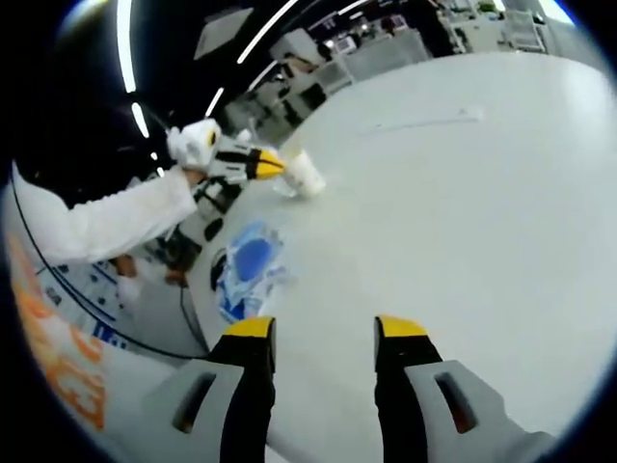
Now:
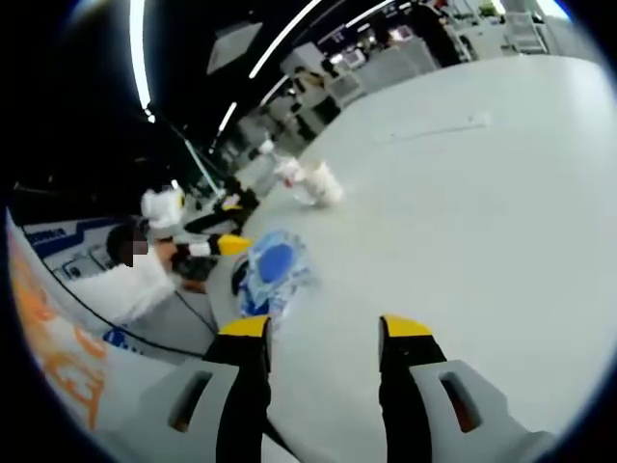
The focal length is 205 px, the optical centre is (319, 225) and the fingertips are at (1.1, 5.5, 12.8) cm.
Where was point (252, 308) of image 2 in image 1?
[228, 307]
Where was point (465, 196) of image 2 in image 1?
[453, 194]
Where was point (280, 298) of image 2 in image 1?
[255, 297]
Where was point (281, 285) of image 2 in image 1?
[257, 283]
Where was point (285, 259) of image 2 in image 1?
[262, 256]
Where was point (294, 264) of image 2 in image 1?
[271, 262]
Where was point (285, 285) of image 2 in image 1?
[261, 284]
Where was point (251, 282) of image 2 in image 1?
[228, 279]
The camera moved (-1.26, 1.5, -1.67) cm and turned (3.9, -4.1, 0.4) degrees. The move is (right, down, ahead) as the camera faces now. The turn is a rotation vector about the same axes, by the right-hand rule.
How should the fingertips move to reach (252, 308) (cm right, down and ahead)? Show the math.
Match in image 1: (228, 307)
Lens distortion: too large to triangulate
Depth by eye ≈ 33.4 cm
Right of the camera ≈ -12.2 cm
Down from the camera ≈ 15.0 cm
From the fingertips = (right, down, depth) − fingertips = (-12.2, 15.0, 33.4) − (1.1, 5.5, 12.8) = (-13.3, 9.5, 20.6) cm
Would the fingertips close on that exact spot? no
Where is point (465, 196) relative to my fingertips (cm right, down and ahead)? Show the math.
Match in image 1: (453, 194)
Lens distortion: too large to triangulate
Depth by eye ≈ 21.1 cm
Right of the camera ≈ 18.7 cm
Down from the camera ≈ -3.7 cm
From the fingertips = (right, down, depth) − fingertips = (18.7, -3.7, 21.1) − (1.1, 5.5, 12.8) = (17.6, -9.2, 8.3) cm
Would the fingertips close on that exact spot? no
